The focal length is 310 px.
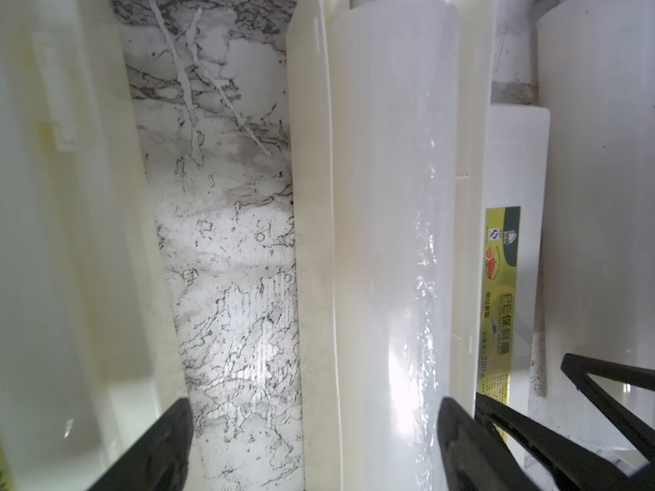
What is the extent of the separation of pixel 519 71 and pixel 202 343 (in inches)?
10.85

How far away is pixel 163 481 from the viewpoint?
0.259 ft

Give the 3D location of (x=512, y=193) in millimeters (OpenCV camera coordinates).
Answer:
(115, -31, 200)

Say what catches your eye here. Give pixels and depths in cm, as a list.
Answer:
- seated roll (391, 243): 12.0 cm

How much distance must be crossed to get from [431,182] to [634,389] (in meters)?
0.21

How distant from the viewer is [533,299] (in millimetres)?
224

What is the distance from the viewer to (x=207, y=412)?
0.614 ft

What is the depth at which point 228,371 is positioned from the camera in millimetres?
188

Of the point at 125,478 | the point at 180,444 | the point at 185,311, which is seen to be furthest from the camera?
the point at 185,311

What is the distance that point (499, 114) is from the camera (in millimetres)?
186

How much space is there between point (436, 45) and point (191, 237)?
143mm

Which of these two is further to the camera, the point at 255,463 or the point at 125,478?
the point at 255,463

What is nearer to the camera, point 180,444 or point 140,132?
point 180,444

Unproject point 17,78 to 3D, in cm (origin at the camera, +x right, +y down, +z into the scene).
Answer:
(-7.8, -3.9, 7.2)

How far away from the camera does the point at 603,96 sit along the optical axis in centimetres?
19.9

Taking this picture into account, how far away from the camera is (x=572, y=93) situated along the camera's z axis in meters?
0.21

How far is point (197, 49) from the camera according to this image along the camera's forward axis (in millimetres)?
154

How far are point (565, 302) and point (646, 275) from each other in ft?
0.15
